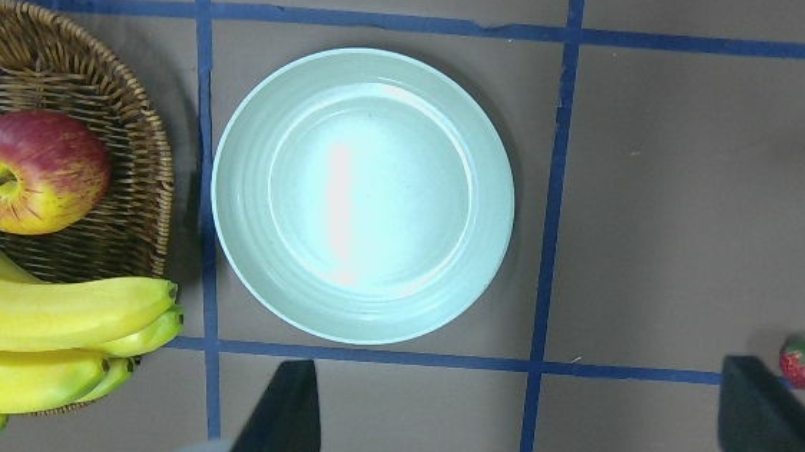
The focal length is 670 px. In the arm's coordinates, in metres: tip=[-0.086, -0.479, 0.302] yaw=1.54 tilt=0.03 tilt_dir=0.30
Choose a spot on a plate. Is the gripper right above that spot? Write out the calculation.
Plate: at (364, 196)
Spot straight below the gripper: (492, 165)
Offset right in the picture ≈ -0.086 m
Offset up in the picture ≈ -0.023 m
Picture right, in the arm's axes = (cos(yaw), sin(yaw)) = (cos(1.54), sin(1.54)) = (0.031, 1.000)
Picture up, in the arm's axes = (-sin(yaw), cos(yaw)) = (-1.000, 0.031)
Move = offset right × picture right + offset up × picture up = -0.086 × (0.031, 1.000) + (-0.023) × (-1.000, 0.031) = (0.020, -0.087) m
New position = tip + move = (-0.086, -0.479) + (0.020, -0.087) = (-0.066, -0.566) m
Distance to move = √(0.020² + (-0.087)²) = 0.089 m
Lined up (within 0.02 m)? 0.089 ≥ 0.02, so no
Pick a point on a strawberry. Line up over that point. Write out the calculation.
Strawberry: at (804, 358)
Spot straight below the gripper: (492, 165)
Offset right in the picture ≈ 0.215 m
Offset up in the picture ≈ -0.139 m
Picture right, in the arm's axes = (cos(yaw), sin(yaw)) = (cos(1.54), sin(1.54)) = (0.031, 1.000)
Picture up, in the arm's axes = (-sin(yaw), cos(yaw)) = (-1.000, 0.031)
Move = offset right × picture right + offset up × picture up = 0.215 × (0.031, 1.000) + (-0.139) × (-1.000, 0.031) = (0.146, 0.211) m
New position = tip + move = (-0.086, -0.479) + (0.146, 0.211) = (0.060, -0.268) m
Distance to move = √(0.146² + 0.211²) = 0.257 m
Lined up to begin with (within 0.02 m)? 0.257 ≥ 0.02, so no
